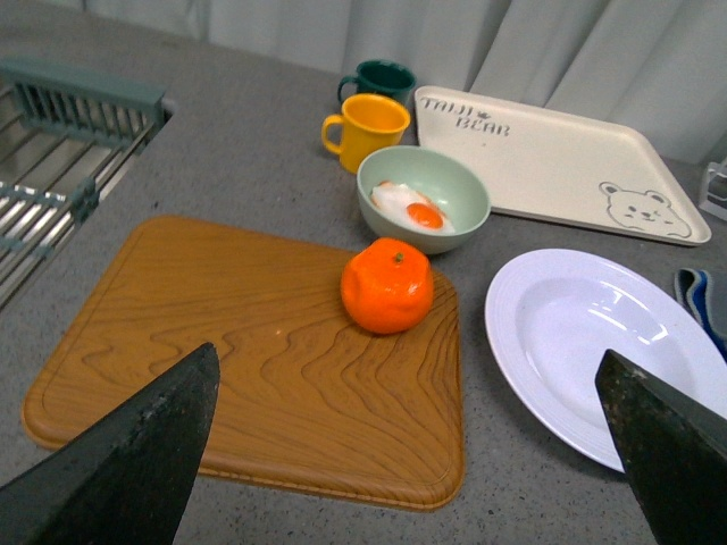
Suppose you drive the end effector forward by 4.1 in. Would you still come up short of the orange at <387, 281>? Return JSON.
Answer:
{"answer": true}
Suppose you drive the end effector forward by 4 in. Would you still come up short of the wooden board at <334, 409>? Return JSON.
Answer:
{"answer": true}
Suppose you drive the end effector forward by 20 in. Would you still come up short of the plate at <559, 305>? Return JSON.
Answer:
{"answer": false}
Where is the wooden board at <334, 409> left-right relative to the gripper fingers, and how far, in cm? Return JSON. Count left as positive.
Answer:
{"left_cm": 3.0}
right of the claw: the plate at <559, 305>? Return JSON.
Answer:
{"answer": true}
